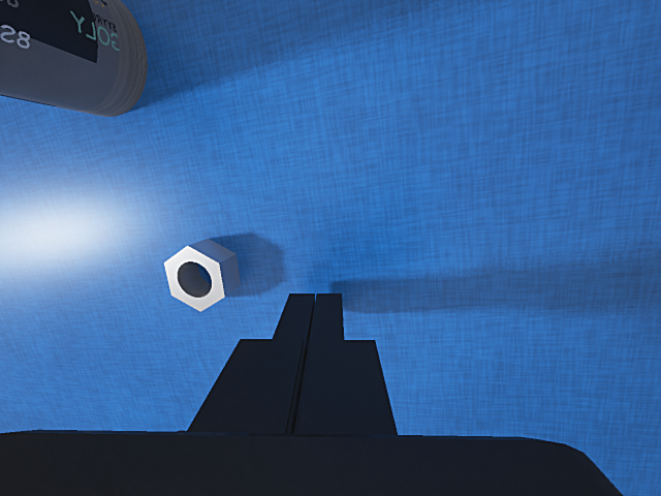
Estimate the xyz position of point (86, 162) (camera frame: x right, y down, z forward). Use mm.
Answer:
(-140, -49, 152)

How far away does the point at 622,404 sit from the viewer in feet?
0.44

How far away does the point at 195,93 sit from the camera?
0.429 feet

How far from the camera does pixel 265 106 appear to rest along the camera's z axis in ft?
0.41

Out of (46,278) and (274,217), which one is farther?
(46,278)

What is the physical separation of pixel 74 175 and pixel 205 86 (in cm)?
10.0

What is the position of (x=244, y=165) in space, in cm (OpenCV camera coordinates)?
(-4.4, -4.2, 13.6)

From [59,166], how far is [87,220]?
0.03m

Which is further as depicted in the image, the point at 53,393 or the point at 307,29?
the point at 53,393

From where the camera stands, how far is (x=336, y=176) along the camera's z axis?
0.13 meters

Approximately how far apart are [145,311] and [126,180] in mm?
83

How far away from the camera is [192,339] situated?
17.3 centimetres

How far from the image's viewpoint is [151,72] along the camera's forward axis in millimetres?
132

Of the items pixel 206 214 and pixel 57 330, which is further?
pixel 57 330

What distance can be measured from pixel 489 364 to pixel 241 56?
0.641 ft

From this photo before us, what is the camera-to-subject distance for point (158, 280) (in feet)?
0.54

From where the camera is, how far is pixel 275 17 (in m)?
0.12

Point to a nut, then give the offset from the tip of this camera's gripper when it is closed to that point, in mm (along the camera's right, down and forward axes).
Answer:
[193,281], offset (-70, -12, 12)
